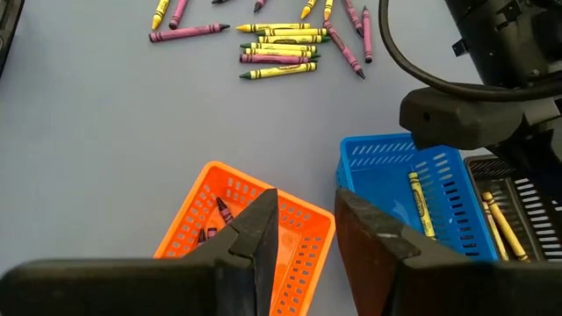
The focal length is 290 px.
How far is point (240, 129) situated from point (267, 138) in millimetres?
30

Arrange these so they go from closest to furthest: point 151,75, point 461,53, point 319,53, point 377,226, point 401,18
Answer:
point 377,226, point 461,53, point 151,75, point 319,53, point 401,18

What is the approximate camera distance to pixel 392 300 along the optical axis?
6.5 centimetres

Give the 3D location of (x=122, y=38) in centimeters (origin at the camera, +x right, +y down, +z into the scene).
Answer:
(-17.6, -13.7, 31.8)

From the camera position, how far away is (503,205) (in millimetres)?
312

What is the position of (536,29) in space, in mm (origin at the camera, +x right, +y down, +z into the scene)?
(149, -76, 166)

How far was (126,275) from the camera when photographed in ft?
0.116

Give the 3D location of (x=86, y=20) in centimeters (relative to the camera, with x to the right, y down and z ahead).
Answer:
(-21.8, -15.7, 32.0)

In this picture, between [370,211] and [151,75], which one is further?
[151,75]

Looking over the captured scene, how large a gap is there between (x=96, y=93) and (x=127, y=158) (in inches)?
3.19

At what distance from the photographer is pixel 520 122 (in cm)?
16.4

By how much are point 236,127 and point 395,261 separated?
25.5 centimetres

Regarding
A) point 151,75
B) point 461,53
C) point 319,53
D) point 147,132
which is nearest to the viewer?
point 461,53

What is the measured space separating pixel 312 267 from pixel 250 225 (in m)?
0.160

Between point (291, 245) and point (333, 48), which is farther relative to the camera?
point (333, 48)

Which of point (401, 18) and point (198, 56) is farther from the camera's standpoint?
point (401, 18)

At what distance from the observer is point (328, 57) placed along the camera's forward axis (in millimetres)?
349

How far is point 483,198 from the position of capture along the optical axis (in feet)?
1.014

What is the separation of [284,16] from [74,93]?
252mm

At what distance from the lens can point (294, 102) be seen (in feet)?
1.053

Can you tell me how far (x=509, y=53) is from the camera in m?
0.171

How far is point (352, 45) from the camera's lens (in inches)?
14.22

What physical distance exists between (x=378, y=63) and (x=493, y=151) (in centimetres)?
19.0
